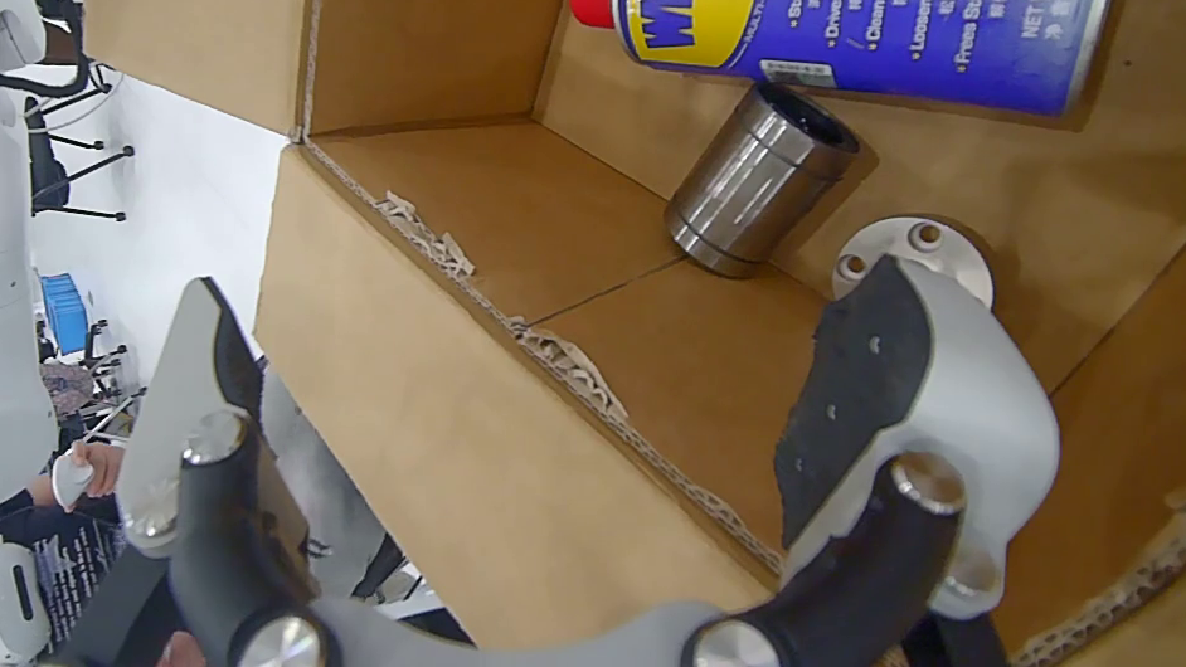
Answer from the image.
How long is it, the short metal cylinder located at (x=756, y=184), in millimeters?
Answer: 84 millimeters
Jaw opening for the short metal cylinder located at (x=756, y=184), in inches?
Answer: 1.9 inches
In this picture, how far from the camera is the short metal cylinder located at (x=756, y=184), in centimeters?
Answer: 24.3 centimeters
